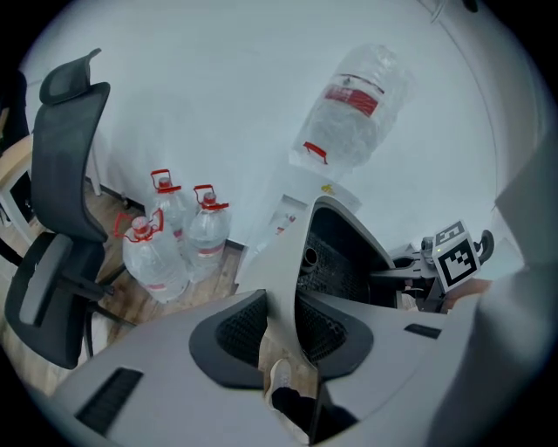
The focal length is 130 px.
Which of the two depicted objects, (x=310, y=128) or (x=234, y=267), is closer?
(x=310, y=128)

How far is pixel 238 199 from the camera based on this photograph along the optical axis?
0.745m

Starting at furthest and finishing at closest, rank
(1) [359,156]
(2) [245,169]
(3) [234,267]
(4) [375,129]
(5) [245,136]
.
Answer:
(3) [234,267], (2) [245,169], (5) [245,136], (1) [359,156], (4) [375,129]

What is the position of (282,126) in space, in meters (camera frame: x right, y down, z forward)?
(0.018, -0.437, 0.506)

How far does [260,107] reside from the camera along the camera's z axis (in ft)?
1.507

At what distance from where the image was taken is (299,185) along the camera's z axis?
394 millimetres

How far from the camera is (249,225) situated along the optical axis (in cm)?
86.3

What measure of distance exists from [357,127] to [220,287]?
1032mm

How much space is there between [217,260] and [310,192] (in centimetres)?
75.3

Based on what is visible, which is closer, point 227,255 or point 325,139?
point 325,139

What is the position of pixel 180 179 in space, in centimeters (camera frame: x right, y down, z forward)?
(-59.2, -27.3, 66.6)

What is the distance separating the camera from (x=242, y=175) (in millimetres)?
654

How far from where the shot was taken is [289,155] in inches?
15.55

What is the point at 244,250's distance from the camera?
1002mm

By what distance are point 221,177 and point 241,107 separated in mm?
363

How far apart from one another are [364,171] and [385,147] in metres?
0.174

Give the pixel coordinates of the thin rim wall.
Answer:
(289, 261)

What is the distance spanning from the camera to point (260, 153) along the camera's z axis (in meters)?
0.585
